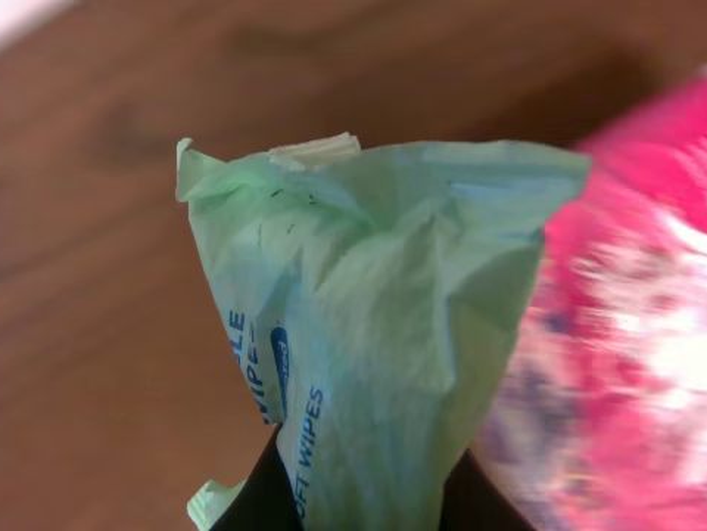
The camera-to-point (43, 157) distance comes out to 0.225 meters.
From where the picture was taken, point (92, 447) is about 0.201 meters away.
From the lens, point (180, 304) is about 0.207 meters away.
